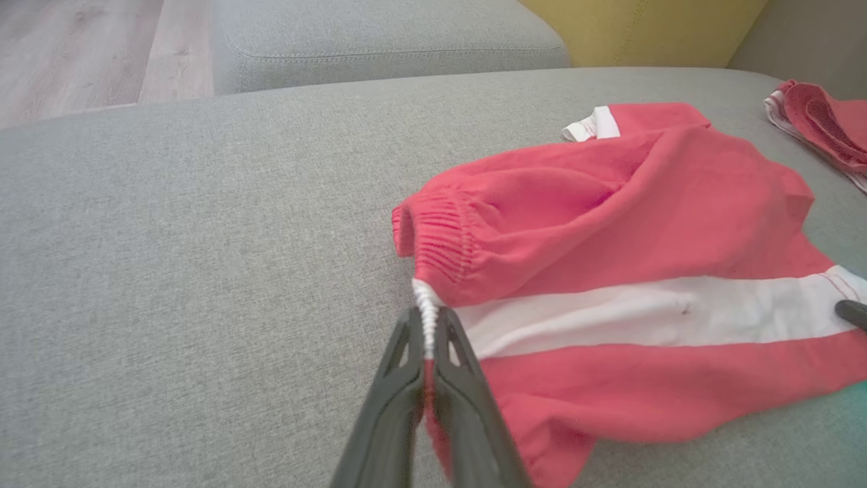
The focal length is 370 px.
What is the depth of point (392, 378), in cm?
7.9
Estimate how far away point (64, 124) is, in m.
0.275
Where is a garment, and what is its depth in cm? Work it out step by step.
Position in the image: (624, 225)
Opposite edges: (586, 140), (702, 434)
Span in the image = √((702 − 586)² + (434 − 140)²) = 316 px
Real span ≈ 15.6 cm
Distance from the camera = focal length × real span ÷ span in the image = 370 × 15.6 ÷ 316 = 18.3 cm
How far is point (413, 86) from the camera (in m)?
0.352
